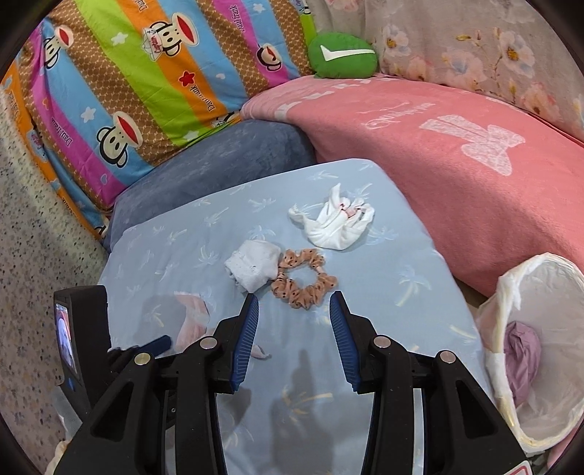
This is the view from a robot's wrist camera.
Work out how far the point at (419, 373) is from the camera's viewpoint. 6.4 centimetres, roughly.
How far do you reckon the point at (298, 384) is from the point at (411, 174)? ~38.7 centimetres
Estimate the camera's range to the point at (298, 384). Its depth is about 18.4 centimetres.
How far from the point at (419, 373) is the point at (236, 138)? Best guess: 83.6 centimetres.
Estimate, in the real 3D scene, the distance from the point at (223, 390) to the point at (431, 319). About 20.6 centimetres apart.
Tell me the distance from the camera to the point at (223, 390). Maybe 6.5 centimetres.
